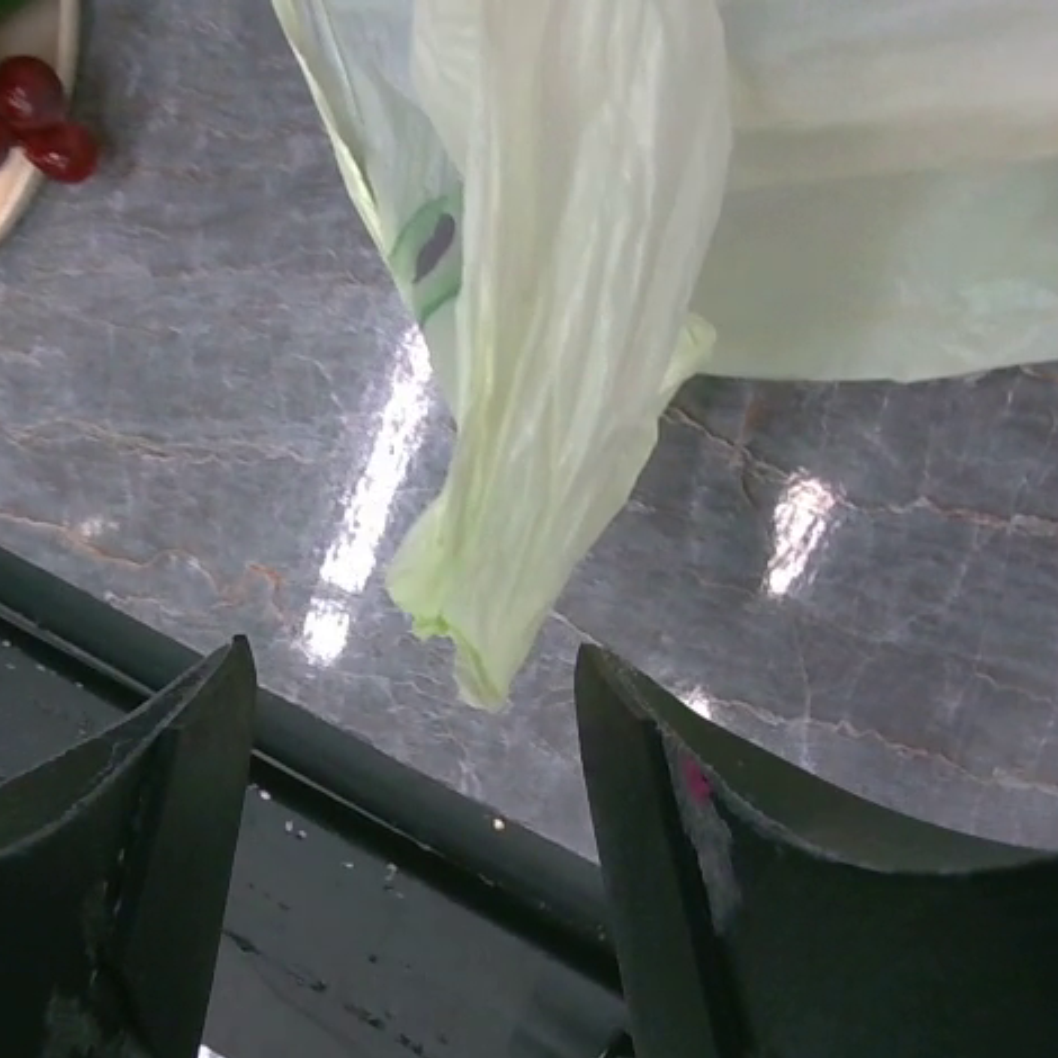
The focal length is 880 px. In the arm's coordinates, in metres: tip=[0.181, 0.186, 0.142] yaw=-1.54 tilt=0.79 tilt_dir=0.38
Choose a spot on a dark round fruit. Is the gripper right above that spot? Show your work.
Dark round fruit: at (61, 151)
Where the gripper would land: (435, 649)
Error right in the image ≈ -0.155 m
Error up in the image ≈ 0.127 m
Image right, in the arm's axes = (cos(yaw), sin(yaw)) = (cos(-1.54), sin(-1.54)) = (0.031, -1.000)
Image up, in the arm's axes = (-sin(yaw), cos(yaw)) = (1.000, 0.031)
Move = error right * image right + error up * image up = -0.155 * (0.031, -1.000) + 0.127 * (1.000, 0.031) = (0.122, 0.159) m
Target = tip + move = (0.181, 0.186) + (0.122, 0.159) = (0.303, 0.345) m
Length of the move = sqrt(0.122^2 + 0.159^2) = 0.200 m
Lined up (within 0.02 m)? 0.200 >= 0.02, so no
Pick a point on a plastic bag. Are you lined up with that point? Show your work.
Plastic bag: at (933, 185)
Where the gripper would land: (435, 649)
Error right in the image ≈ 0.097 m
Error up in the image ≈ 0.101 m
Image right, in the arm's axes = (cos(yaw), sin(yaw)) = (cos(-1.54), sin(-1.54)) = (0.031, -1.000)
Image up, in the arm's axes = (-sin(yaw), cos(yaw)) = (1.000, 0.031)
Move = error right * image right + error up * image up = 0.097 * (0.031, -1.000) + 0.101 * (1.000, 0.031) = (0.104, -0.094) m
Target = tip + move = (0.181, 0.186) + (0.104, -0.094) = (0.285, 0.092) m
Length of the move = sqrt(0.104^2 + (-0.094)^2) = 0.140 m
Lined up (within 0.02 m)? 0.140 >= 0.02, so no
